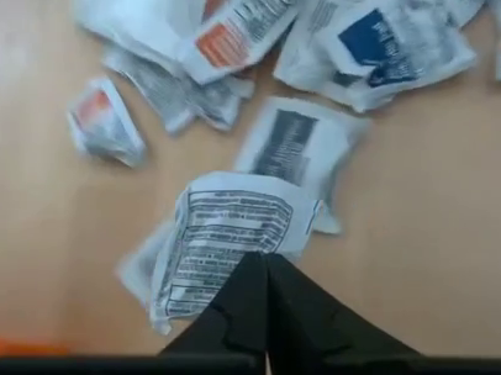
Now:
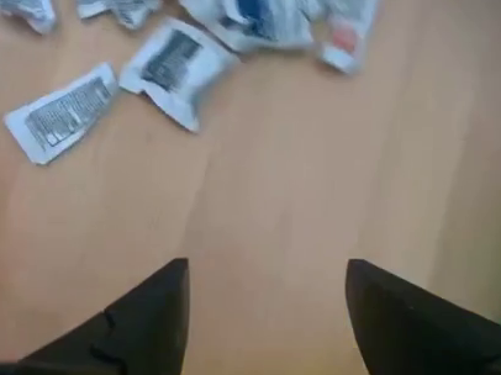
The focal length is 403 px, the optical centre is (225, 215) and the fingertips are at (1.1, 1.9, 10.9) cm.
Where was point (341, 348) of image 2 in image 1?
out of view
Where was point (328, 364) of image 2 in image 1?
out of view
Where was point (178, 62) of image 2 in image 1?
[292, 152]
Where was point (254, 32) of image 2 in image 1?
[384, 79]
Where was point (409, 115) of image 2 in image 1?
out of view
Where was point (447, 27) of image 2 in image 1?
out of view
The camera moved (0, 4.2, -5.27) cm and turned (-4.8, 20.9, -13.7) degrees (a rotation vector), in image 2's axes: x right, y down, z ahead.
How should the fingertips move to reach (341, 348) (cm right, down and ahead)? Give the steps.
In image 1: out of view, so can't triangulate
Estimated depth ≈ 21.6 cm
Right of the camera = (x − centre x) × depth ÷ focal length = (341 − 225) × 21.6 ÷ 403 = 6.2 cm
Down from the camera = (y − centre y) × depth ÷ focal length = (348 − 215) × 21.6 ÷ 403 = 7.1 cm
Offset = (right, down, depth) − fingertips = (6.2, 7.1, 21.6) − (1.1, 1.9, 10.9) = (5.1, 5.2, 10.7) cm
Between the fingers? no
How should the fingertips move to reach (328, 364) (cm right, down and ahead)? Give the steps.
In image 1: out of view, so can't triangulate
Estimated depth ≈ 21.5 cm
Right of the camera = (x − centre x) × depth ÷ focal length = (328 − 225) × 21.5 ÷ 403 = 5.5 cm
Down from the camera = (y − centre y) × depth ÷ focal length = (364 − 215) × 21.5 ÷ 403 = 7.9 cm
Offset = (right, down, depth) − fingertips = (5.5, 7.9, 21.5) − (1.1, 1.9, 10.9) = (4.4, 6.0, 10.6) cm
Between the fingers? no
